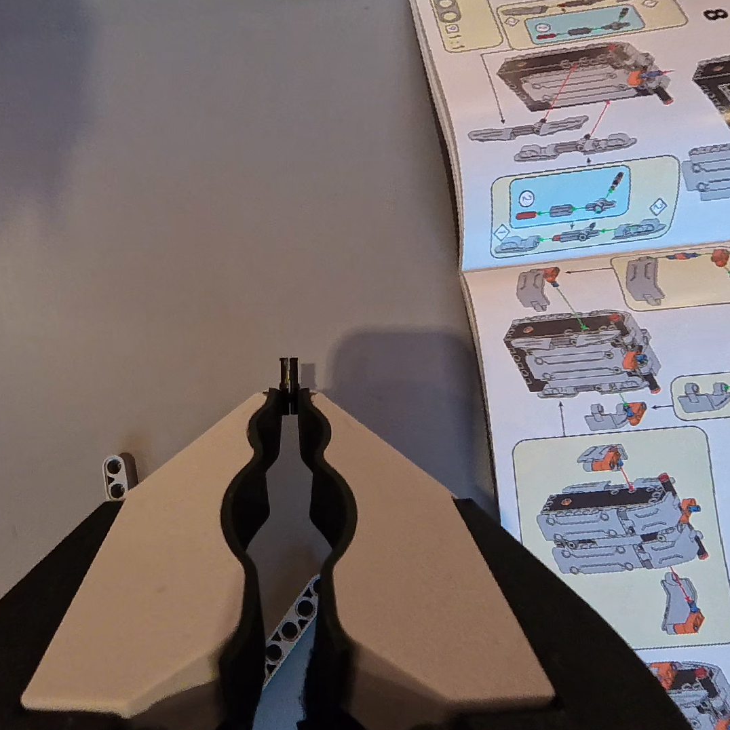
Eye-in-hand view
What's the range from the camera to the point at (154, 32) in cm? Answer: 23.1 cm
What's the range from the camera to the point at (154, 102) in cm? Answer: 22.1 cm
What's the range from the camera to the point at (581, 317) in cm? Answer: 19.1 cm
